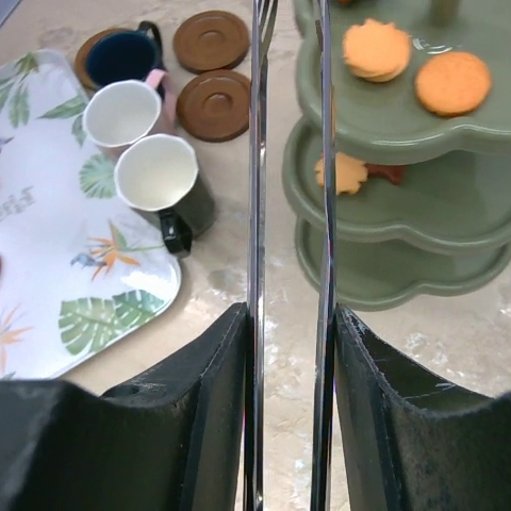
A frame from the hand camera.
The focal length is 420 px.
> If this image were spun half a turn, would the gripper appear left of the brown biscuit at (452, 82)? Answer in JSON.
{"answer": "no"}
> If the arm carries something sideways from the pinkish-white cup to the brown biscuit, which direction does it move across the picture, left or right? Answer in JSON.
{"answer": "right"}
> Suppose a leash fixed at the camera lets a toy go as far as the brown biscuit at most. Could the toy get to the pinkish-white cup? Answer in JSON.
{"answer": "no"}
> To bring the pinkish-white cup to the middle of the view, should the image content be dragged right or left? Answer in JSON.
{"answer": "right"}
